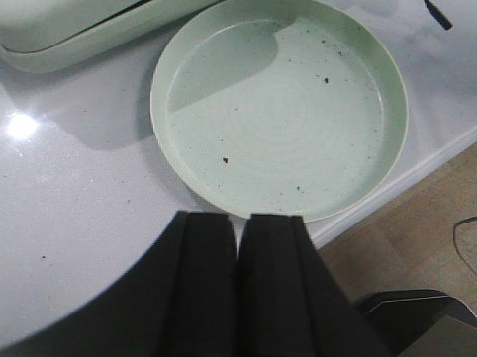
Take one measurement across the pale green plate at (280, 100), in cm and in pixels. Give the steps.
True size ~ 18.6 cm
Edges: (152, 98), (406, 114)
Size in pixels = sqrt((406 - 152)**2 + (114 - 98)**2) = 255 px
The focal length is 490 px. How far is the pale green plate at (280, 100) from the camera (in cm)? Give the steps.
Depth = focal length * true size / size in pixels = 490 * 18.6 / 255 = 35.7 cm
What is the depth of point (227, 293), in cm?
8.6
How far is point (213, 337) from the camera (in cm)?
7.6
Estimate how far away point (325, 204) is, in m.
0.342
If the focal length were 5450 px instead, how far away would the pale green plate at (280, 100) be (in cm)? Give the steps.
Depth = focal length * true size / size in pixels = 5450 * 18.6 / 255 = 397.5 cm
